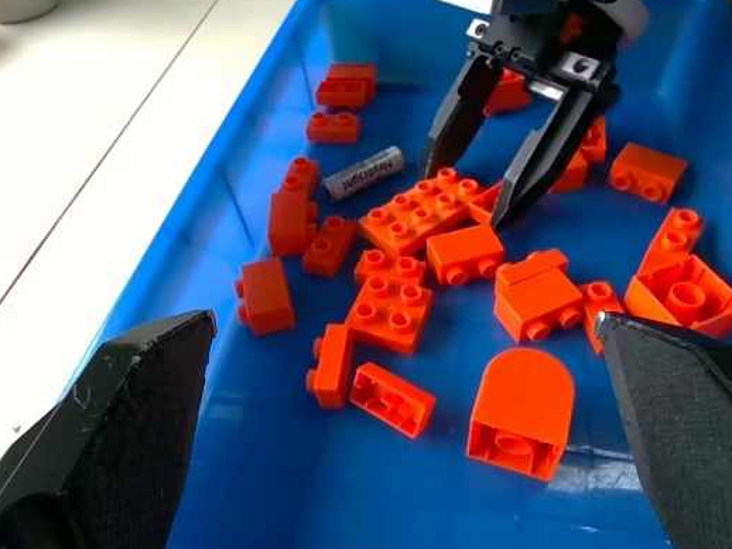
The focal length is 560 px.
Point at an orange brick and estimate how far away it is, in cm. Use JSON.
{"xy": [322, 259], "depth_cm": 25.6}
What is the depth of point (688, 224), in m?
0.233
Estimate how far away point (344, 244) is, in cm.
26.0
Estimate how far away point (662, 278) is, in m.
0.220
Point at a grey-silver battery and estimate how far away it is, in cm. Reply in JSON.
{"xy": [386, 163], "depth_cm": 28.9}
